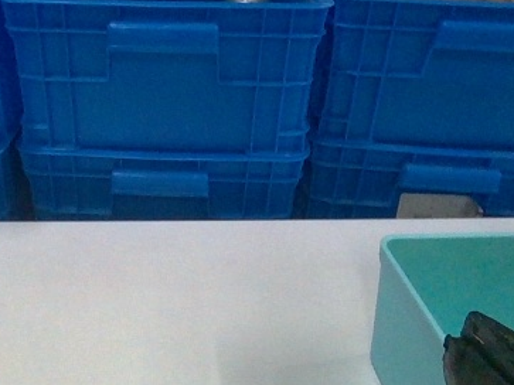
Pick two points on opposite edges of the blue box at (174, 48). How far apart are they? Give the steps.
Real size ~ 28.8 cm
Opposite edges: (16, 48), (315, 48)
Apparent size = 315 - 16 = 299 px
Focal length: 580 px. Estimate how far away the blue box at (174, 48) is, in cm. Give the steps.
Distance from the camera = focal length * real size / apparent size = 580 * 28.8 / 299 = 55.9 cm
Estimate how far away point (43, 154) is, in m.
0.607
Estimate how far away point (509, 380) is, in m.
0.088
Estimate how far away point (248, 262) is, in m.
0.529
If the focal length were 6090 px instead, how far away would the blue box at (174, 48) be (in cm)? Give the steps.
Distance from the camera = focal length * real size / apparent size = 6090 * 28.8 / 299 = 586.6 cm
